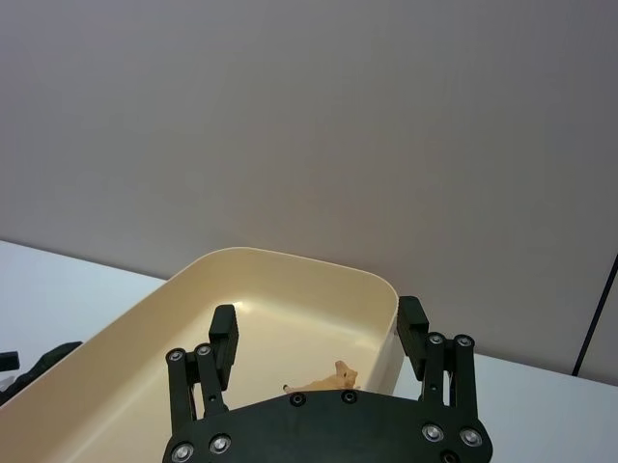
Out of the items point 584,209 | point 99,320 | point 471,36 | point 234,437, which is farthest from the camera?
point 99,320

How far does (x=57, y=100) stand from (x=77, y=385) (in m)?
0.352

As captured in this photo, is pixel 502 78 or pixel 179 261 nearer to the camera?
pixel 502 78

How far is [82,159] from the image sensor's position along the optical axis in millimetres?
518

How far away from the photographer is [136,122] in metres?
0.440

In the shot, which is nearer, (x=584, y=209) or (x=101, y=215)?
(x=584, y=209)

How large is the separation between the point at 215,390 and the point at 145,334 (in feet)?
0.977

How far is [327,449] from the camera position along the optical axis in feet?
0.332

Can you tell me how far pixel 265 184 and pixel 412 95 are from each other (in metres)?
0.178

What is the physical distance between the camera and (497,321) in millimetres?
371

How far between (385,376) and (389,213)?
148mm

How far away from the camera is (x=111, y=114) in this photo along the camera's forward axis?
17.70 inches

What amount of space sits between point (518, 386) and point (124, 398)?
15.09 inches

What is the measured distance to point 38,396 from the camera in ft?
1.026

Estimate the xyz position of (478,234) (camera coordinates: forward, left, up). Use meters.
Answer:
(0.334, -0.150, -0.003)

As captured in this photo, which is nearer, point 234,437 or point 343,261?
point 234,437

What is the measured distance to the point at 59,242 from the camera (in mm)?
666

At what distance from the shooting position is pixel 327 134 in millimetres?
346

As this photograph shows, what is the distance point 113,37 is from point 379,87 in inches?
11.26

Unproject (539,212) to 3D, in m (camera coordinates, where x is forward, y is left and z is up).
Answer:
(0.302, -0.185, 0.015)

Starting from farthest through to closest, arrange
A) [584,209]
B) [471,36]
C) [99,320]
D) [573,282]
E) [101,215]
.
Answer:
[101,215] → [99,320] → [573,282] → [584,209] → [471,36]

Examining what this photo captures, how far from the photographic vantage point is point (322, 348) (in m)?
0.420

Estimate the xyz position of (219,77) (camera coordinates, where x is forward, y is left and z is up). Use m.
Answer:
(0.363, 0.085, 0.148)
